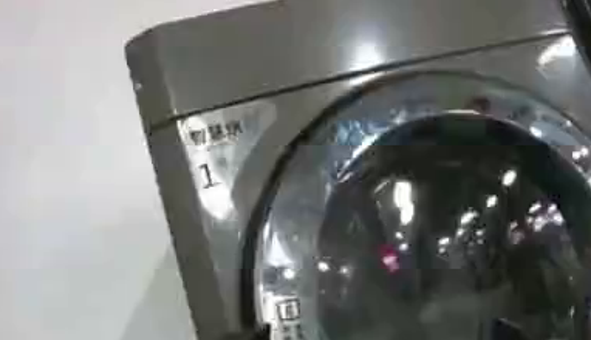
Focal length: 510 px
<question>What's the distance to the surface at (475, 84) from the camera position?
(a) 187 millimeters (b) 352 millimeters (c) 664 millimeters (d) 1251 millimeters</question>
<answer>(c) 664 millimeters</answer>
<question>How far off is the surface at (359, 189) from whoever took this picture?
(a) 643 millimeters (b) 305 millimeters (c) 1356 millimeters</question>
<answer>(a) 643 millimeters</answer>
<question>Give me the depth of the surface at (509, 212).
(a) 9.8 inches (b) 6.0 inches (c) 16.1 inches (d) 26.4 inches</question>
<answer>(d) 26.4 inches</answer>
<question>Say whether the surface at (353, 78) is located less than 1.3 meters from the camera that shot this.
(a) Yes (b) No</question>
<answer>(a) Yes</answer>
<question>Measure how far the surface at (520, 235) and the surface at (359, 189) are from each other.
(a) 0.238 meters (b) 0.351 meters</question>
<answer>(a) 0.238 meters</answer>
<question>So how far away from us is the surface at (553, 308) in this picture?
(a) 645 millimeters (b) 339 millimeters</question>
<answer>(a) 645 millimeters</answer>
